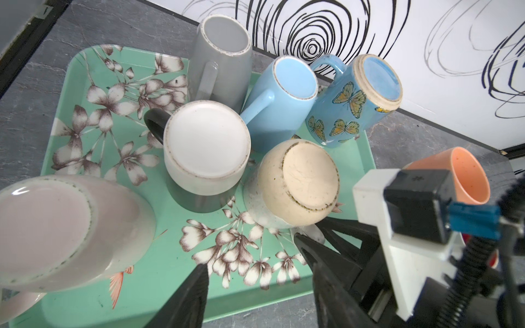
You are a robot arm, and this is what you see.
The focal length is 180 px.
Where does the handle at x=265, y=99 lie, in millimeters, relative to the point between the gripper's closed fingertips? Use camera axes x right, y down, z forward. (6, -118, 101)
